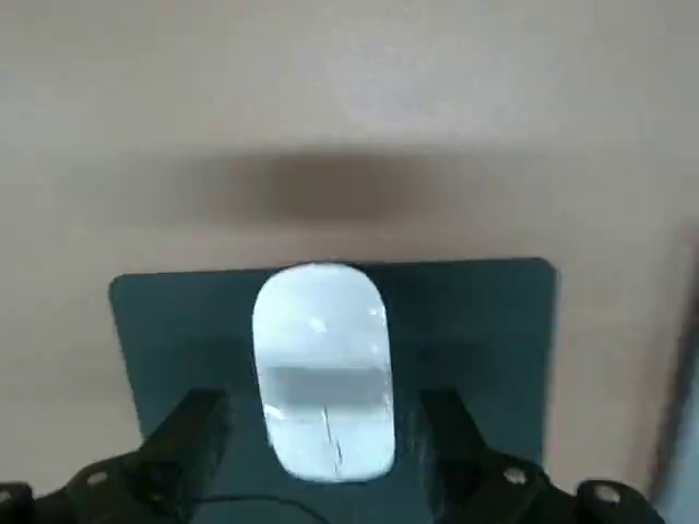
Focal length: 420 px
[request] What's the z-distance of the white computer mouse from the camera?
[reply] 17.7 cm.
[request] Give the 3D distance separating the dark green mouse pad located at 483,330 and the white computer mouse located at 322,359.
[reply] 7.5 cm.
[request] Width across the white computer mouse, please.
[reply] 5.7 cm.
